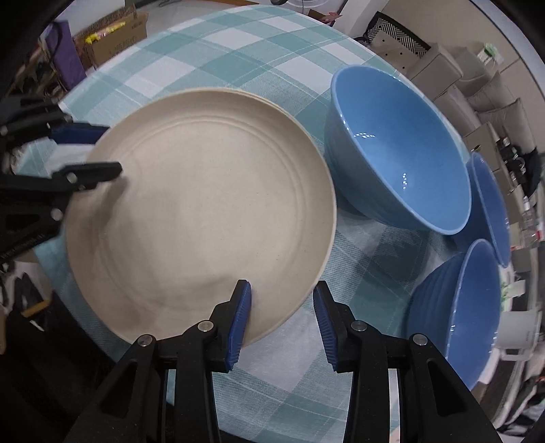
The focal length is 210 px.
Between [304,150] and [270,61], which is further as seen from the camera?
[270,61]

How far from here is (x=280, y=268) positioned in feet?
0.44

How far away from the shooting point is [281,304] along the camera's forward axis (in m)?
0.12

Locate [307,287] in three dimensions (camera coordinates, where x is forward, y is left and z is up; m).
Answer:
(0.117, -0.014, -0.030)

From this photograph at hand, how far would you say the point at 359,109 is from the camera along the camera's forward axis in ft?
0.57

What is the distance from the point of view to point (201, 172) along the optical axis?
14.7 cm

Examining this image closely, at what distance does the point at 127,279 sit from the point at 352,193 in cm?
17.8

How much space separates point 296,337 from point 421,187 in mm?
190

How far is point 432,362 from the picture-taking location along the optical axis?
0.05 m

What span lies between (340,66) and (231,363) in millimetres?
396

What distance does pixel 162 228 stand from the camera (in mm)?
135

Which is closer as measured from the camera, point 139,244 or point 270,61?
point 139,244

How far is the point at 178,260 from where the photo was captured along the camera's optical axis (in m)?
0.13

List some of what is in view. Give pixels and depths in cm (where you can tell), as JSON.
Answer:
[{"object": "white mug", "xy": [517, 327]}, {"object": "cream plate", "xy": [204, 218], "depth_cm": 14.3}]

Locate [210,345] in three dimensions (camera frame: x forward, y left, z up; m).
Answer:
(0.067, 0.027, -0.041)

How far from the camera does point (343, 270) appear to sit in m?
0.18

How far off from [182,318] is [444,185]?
0.26 m

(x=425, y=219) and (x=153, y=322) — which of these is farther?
(x=425, y=219)
